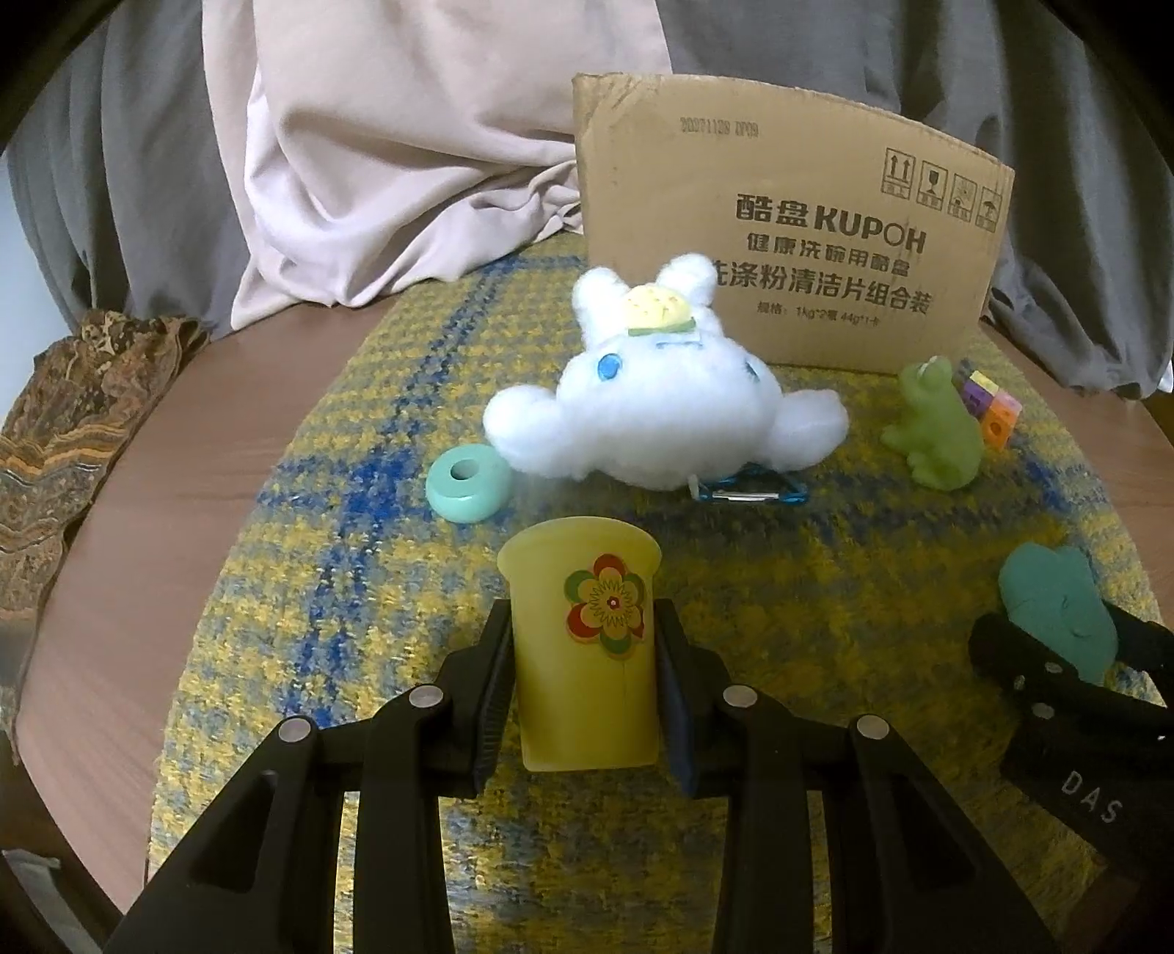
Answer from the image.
Camera-to-yellow cup range?
a: 1 in
b: 2 in
c: 4 in
-> c: 4 in
